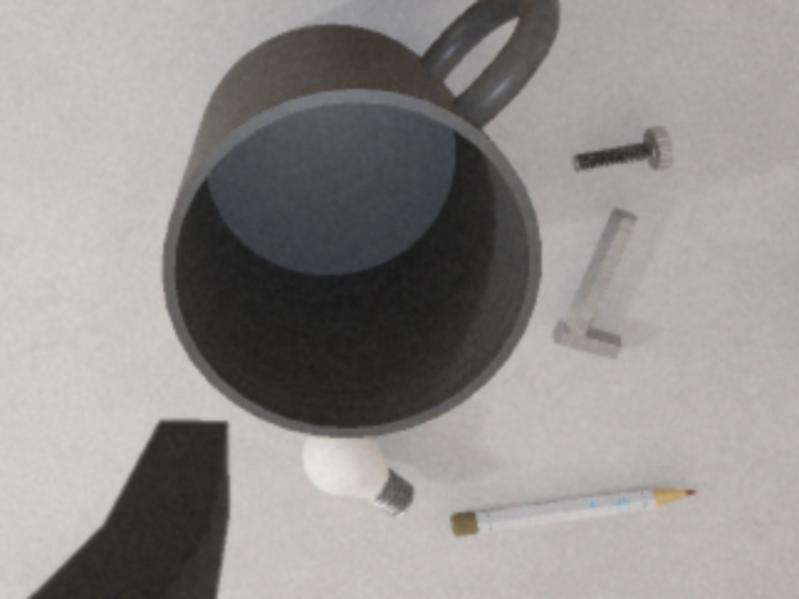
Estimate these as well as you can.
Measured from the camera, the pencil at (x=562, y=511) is 34 cm away.
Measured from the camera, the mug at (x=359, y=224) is 30 cm away.
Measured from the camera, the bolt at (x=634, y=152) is 29 cm away.
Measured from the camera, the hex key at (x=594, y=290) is 31 cm away.
